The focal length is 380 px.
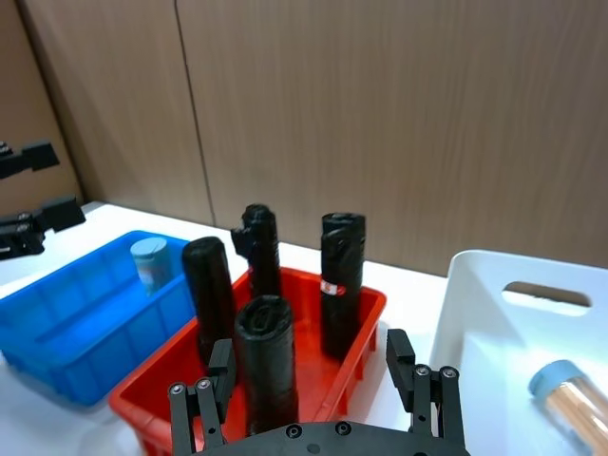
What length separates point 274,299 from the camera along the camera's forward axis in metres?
0.271

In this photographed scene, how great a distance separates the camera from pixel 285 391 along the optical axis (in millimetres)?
265

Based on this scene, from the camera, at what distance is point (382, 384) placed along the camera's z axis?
396mm

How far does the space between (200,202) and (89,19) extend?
0.374m

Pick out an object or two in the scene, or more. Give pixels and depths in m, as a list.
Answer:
- jar (574,399): 0.317 m

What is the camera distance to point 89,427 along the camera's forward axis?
36.7cm

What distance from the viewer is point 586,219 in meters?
0.442

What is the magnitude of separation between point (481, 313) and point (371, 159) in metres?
0.249

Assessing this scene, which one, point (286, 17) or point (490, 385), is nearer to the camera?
point (490, 385)

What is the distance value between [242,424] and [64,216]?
258 millimetres

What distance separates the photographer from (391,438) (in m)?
0.106

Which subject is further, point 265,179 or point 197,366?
point 265,179

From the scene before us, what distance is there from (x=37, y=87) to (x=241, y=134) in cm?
48.2

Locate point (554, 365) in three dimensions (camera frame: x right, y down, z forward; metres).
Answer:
(0.232, 0.126, 0.341)

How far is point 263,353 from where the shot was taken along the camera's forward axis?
0.788ft

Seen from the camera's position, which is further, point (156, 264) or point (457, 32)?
point (156, 264)

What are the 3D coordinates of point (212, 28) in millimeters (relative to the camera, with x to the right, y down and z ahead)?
(-136, -303, 564)

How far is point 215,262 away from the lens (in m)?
0.339
